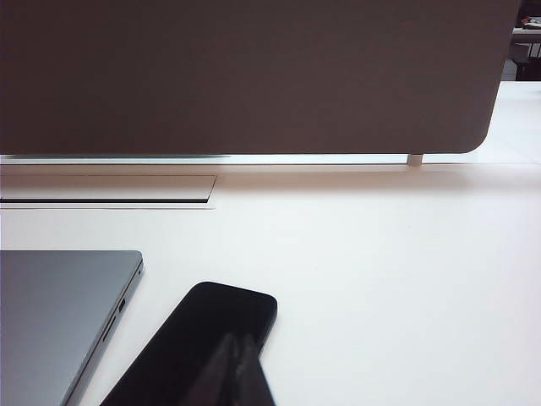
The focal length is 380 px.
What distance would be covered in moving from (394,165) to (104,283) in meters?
0.475

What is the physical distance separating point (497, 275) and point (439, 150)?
279mm

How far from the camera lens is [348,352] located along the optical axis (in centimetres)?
29.3

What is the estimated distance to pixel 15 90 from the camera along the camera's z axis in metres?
0.571

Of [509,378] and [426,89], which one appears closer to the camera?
[509,378]

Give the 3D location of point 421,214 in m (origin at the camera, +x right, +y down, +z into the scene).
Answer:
(0.184, 0.016, 0.486)

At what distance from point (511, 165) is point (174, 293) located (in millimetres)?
572

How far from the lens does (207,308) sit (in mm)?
322

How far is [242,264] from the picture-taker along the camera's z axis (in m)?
0.395

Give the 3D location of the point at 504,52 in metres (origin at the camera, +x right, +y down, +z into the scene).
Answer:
(0.312, -0.204, 0.525)

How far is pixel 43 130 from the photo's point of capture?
1.986ft

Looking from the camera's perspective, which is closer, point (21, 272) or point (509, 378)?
point (509, 378)

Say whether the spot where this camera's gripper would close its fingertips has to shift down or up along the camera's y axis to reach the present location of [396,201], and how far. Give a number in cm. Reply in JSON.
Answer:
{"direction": "up", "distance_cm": 3.7}

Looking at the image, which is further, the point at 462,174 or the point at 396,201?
the point at 462,174

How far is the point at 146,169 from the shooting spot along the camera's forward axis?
62.4cm

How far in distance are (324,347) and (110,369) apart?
0.159 m

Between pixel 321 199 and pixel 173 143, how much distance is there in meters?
0.257

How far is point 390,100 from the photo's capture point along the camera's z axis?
1.851 ft

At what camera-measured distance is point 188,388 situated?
0.253 m

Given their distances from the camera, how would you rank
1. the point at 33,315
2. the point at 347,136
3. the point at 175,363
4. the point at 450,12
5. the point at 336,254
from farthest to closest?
the point at 347,136 → the point at 450,12 → the point at 336,254 → the point at 33,315 → the point at 175,363

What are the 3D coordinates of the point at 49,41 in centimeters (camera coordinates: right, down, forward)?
(-31.2, -22.2, 53.3)

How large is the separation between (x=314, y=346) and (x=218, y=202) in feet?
0.885

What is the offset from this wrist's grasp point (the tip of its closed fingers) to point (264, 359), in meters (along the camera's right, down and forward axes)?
(0.001, 0.081, 0.192)

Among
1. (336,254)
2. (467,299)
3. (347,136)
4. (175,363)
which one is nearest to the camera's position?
(175,363)

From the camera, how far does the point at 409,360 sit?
0.286 m

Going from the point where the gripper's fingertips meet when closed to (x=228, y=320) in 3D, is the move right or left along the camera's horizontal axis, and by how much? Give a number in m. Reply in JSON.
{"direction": "left", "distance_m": 0.028}

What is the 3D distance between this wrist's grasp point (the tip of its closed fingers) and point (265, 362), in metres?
0.206
